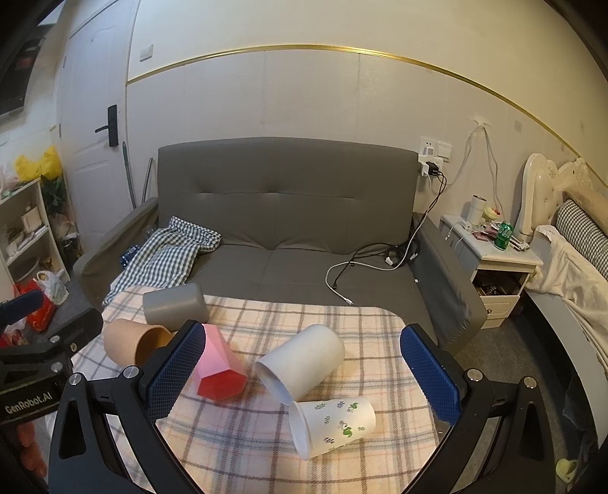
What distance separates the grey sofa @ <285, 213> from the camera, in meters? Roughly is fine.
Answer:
0.93 meters or so.
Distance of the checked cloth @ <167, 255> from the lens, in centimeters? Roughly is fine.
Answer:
Depth: 78 centimeters.
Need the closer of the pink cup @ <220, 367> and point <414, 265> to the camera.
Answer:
I'd say the pink cup @ <220, 367>.
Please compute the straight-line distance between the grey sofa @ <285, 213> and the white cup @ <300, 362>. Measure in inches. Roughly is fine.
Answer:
My estimate is 29 inches.
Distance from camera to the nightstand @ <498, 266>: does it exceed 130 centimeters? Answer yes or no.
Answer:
no
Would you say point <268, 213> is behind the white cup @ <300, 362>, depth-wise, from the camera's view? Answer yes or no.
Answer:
yes
